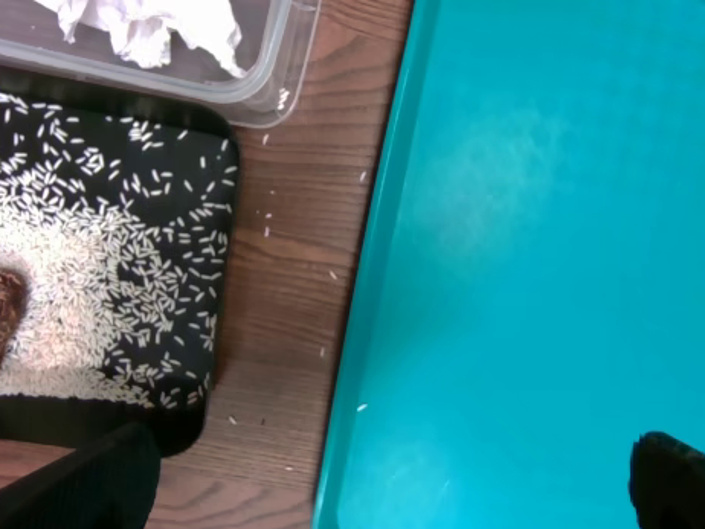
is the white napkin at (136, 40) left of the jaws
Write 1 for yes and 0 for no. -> 1
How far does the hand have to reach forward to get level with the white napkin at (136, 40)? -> approx. 20.0 centimeters
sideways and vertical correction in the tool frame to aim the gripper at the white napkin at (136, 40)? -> left by 12.9 centimeters and up by 7.0 centimeters
